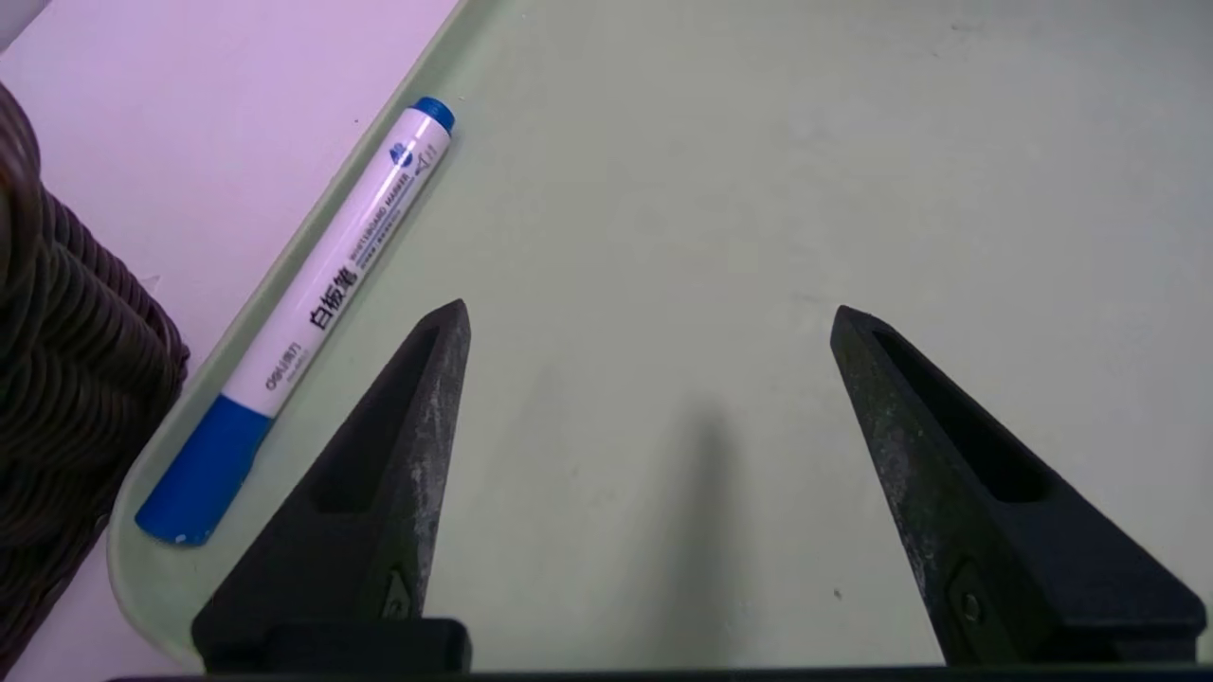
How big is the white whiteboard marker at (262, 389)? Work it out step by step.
Physical span ≈ 14.9 cm
Opposite edges: (163, 541), (447, 107)
Span in pixels = sqrt((447 - 163)^2 + (541 - 107)^2) = 519 px
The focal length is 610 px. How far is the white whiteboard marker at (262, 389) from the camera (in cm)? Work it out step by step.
Depth = focal length * physical span / span in pixels = 610 * 14.9 / 519 = 17.5 cm
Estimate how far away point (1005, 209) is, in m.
0.180
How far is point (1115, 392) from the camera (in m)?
0.162
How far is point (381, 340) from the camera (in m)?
0.184
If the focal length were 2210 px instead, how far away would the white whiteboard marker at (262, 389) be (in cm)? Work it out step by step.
Depth = focal length * physical span / span in pixels = 2210 * 14.9 / 519 = 63.4 cm
